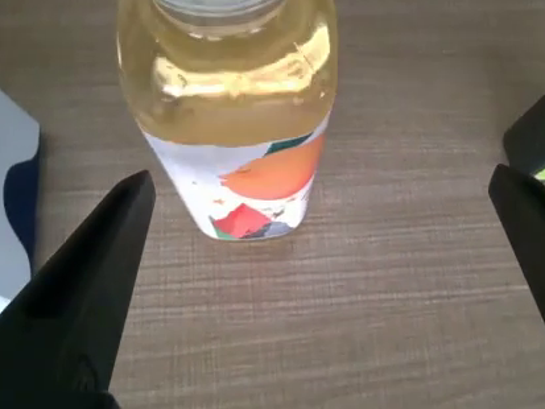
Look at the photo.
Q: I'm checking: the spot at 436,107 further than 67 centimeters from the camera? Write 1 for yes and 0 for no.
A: 0
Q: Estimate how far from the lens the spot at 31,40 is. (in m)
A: 0.287 meters
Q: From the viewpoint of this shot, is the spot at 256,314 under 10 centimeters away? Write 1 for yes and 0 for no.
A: 0
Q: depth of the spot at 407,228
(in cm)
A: 24.3 centimeters
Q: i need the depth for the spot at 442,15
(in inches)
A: 11.9 inches
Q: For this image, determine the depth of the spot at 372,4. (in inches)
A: 11.9 inches
